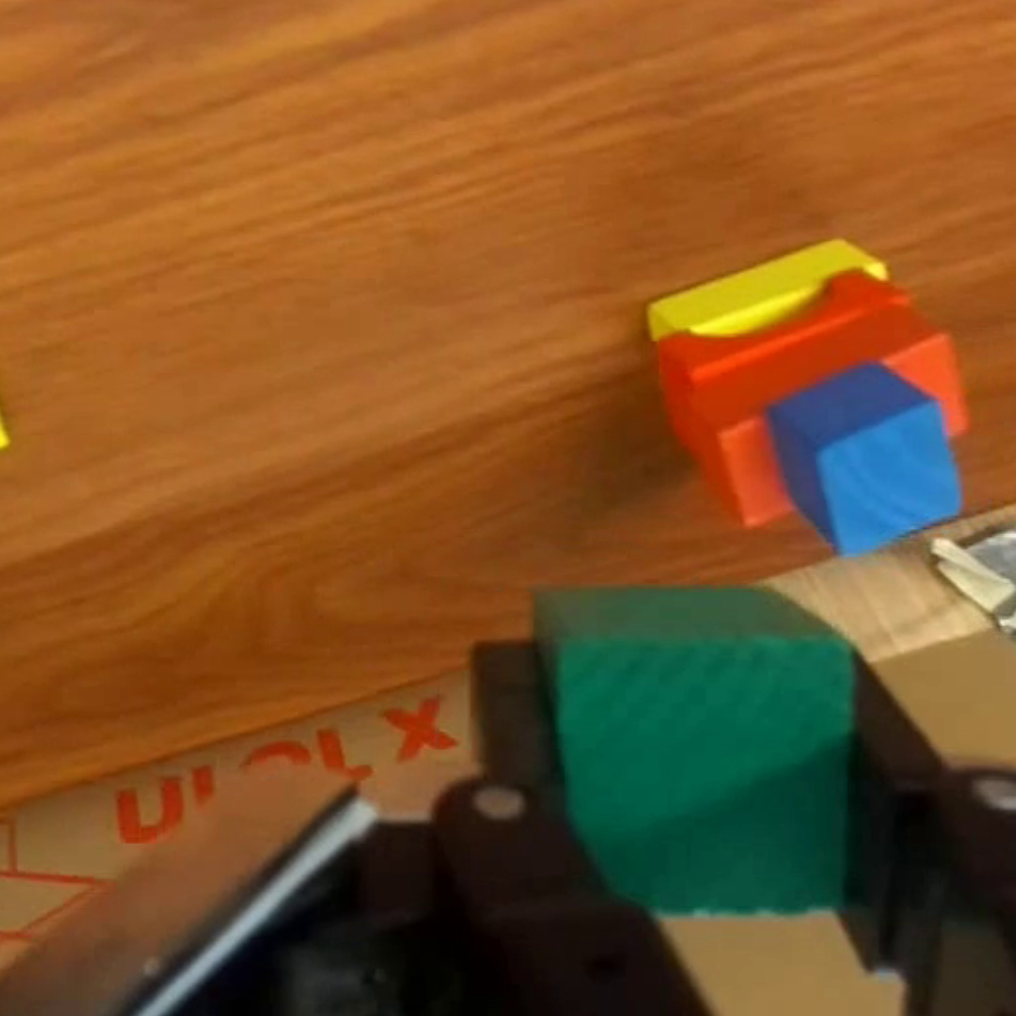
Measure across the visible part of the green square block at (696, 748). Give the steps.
Real size ≈ 3.9 cm
Opposite edges: (696, 589), (696, 914)
Size in pixels = 914 - 589 = 325 px
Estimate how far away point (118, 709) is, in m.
0.462
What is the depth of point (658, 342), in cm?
40.7
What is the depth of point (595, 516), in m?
0.460
